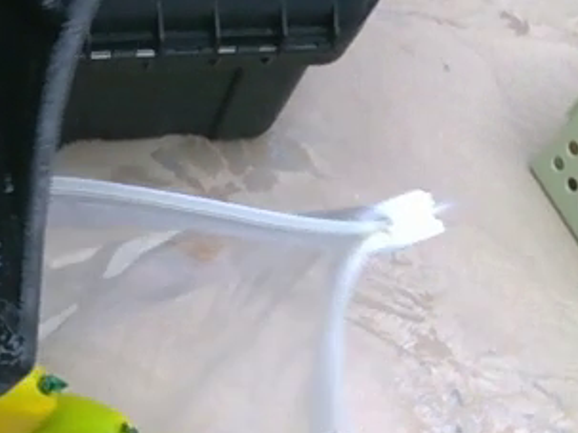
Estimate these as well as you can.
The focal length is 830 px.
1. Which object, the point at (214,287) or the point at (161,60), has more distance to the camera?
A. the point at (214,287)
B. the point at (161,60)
A
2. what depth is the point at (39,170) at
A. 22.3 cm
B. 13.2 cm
B
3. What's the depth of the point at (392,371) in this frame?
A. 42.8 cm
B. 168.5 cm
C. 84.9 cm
A
